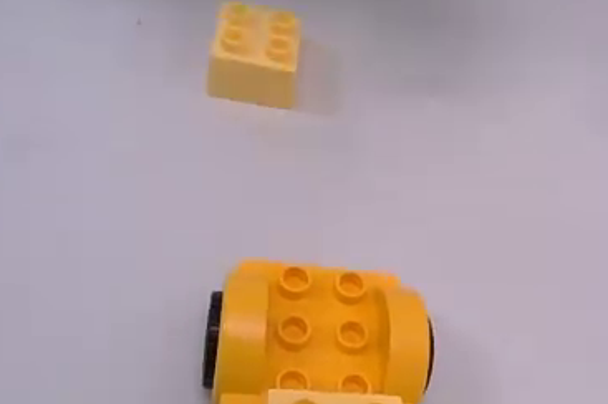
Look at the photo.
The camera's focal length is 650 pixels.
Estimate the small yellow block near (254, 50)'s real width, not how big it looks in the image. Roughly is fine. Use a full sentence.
The real-world width of the small yellow block near (254, 50) is close to 3 cm.
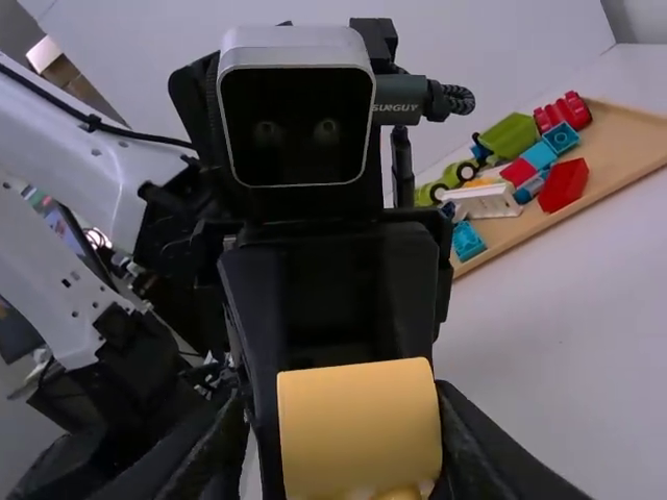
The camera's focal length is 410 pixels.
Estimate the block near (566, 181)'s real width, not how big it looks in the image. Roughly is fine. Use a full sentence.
The real-world width of the block near (566, 181) is close to 4 cm.
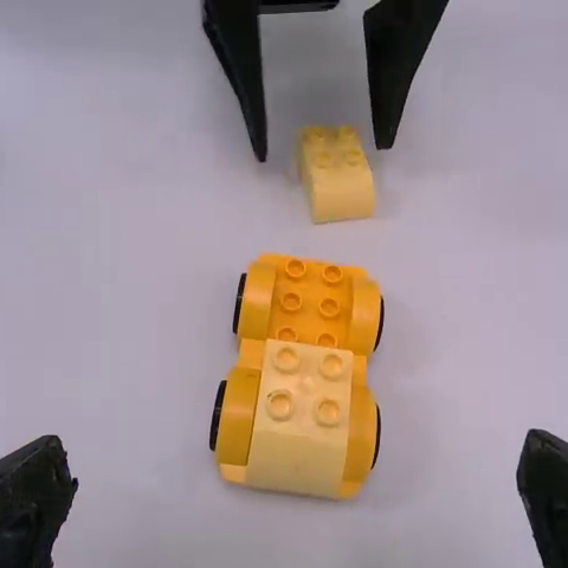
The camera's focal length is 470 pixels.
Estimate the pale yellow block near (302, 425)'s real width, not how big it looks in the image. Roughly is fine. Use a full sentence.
The real-world width of the pale yellow block near (302, 425) is close to 3 cm.
